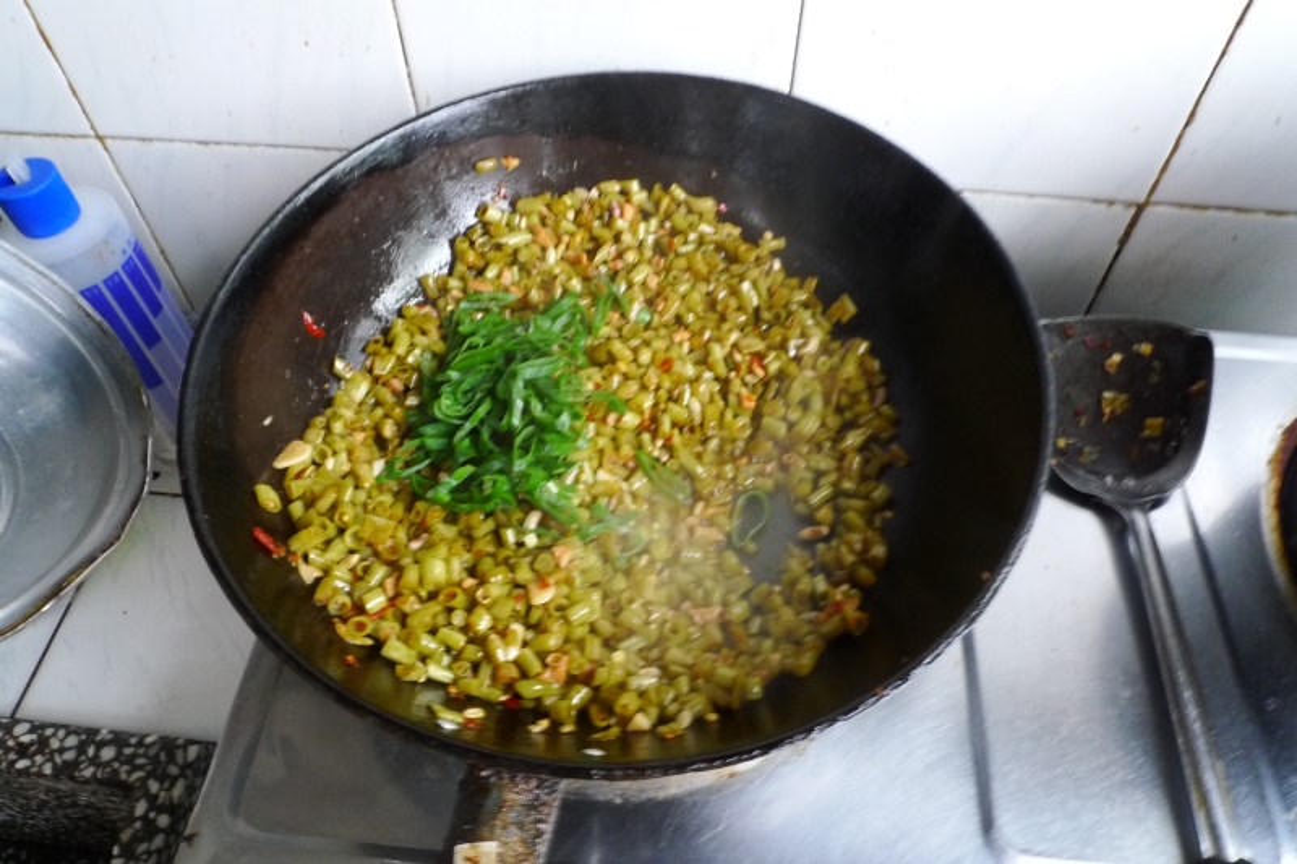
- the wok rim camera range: 39.3 centimeters.
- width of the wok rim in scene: 30.8 centimeters.
